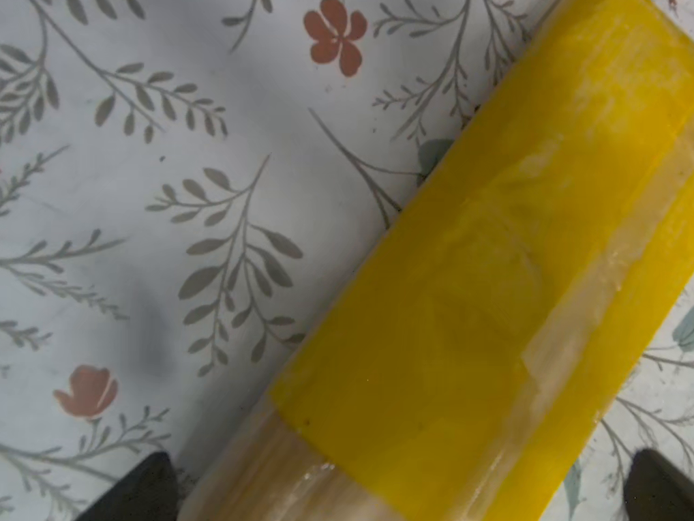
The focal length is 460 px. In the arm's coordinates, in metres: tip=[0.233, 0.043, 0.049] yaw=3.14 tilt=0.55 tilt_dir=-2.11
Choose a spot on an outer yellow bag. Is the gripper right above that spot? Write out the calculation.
Outer yellow bag: at (461, 369)
Where the gripper would land: (382, 455)
Error right in the picture ≈ 0.020 m
Error up in the picture ≈ 0.017 m
Picture right, in the arm's axes = (cos(yaw), sin(yaw)) = (cos(3.14), sin(3.14)) = (-1.000, 0.002)
Picture up, in the arm's axes = (-sin(yaw), cos(yaw)) = (-0.002, -1.000)
Move = error right × picture right + error up × picture up = 0.020 × (-1.000, 0.002) + 0.017 × (-0.002, -1.000) = (-0.020, -0.017) m
New position = tip + move = (0.233, 0.043) + (-0.020, -0.017) = (0.213, 0.026) m
Distance to move = √((-0.020)² + (-0.017)²) = 0.026 m
Lined up (within 0.02 m)? 0.026 ≥ 0.02, so no
